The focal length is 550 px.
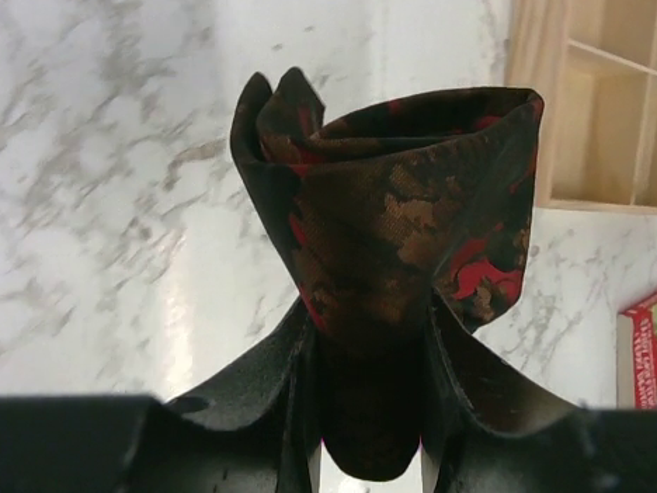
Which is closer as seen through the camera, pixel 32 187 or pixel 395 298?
pixel 395 298

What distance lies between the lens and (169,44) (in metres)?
0.27

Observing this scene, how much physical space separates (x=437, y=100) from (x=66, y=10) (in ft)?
0.65

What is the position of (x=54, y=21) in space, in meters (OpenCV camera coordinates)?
(-0.120, -0.099, 0.249)

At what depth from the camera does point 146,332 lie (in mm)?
292

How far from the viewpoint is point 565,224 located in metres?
0.46

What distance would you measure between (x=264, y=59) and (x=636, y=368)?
46.6cm

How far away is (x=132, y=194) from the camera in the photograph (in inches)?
10.92

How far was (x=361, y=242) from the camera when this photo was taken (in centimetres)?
10.8

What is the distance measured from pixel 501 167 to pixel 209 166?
198 millimetres

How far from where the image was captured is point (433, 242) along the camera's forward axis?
111 mm

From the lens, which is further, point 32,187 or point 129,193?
point 129,193

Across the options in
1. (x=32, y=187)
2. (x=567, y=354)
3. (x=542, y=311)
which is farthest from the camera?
(x=567, y=354)

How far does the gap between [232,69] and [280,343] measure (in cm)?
22.1

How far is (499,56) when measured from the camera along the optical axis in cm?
38.6

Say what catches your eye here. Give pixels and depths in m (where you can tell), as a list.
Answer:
- dark brown tie [393,201]
- wooden tray [541,47]: 0.362 m

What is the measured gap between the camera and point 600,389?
527 mm

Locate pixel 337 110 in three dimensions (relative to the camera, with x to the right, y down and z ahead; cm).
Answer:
(0.6, -8.1, 32.7)
